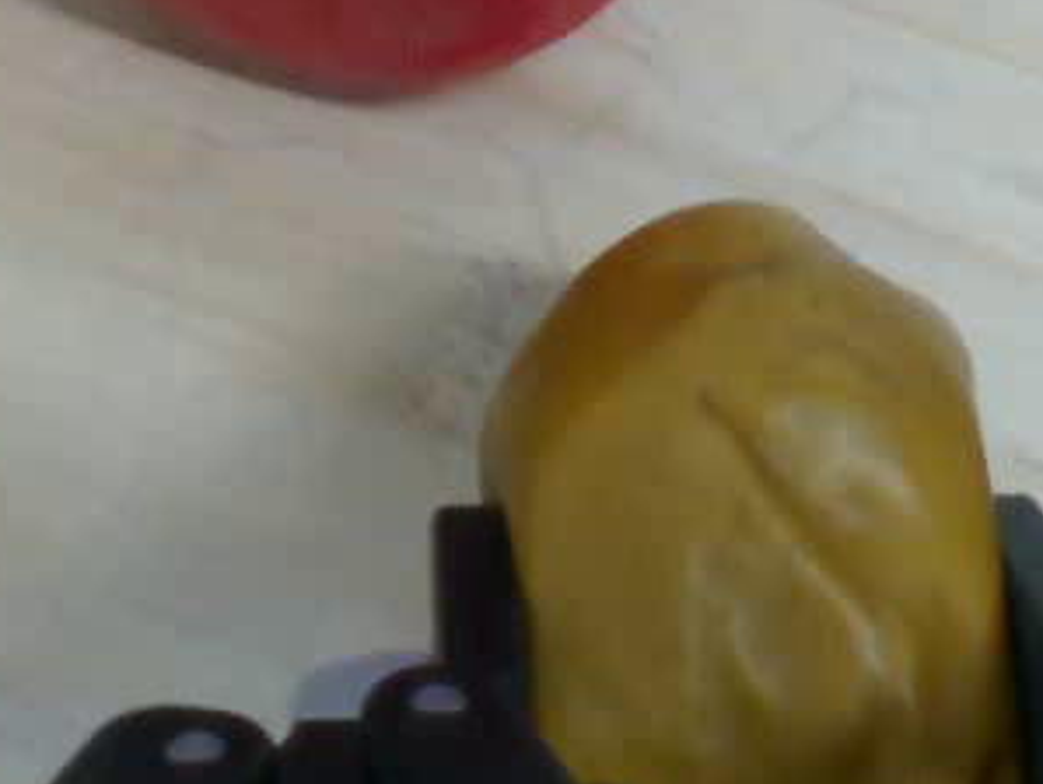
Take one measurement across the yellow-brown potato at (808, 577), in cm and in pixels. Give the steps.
Actual size ≈ 3.9 cm
Edges: (527, 619), (998, 549)
Size in pixels = √((998 - 527)² + (619 - 549)²) = 476 px
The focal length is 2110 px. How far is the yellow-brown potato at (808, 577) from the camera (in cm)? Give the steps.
Depth = focal length × actual size / size in pixels = 2110 × 3.9 / 476 = 17.3 cm
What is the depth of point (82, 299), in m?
0.25
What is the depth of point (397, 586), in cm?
24.2
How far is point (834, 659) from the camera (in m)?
0.17
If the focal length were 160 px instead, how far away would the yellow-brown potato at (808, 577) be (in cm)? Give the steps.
Depth = focal length × actual size / size in pixels = 160 × 3.9 / 476 = 1.3 cm
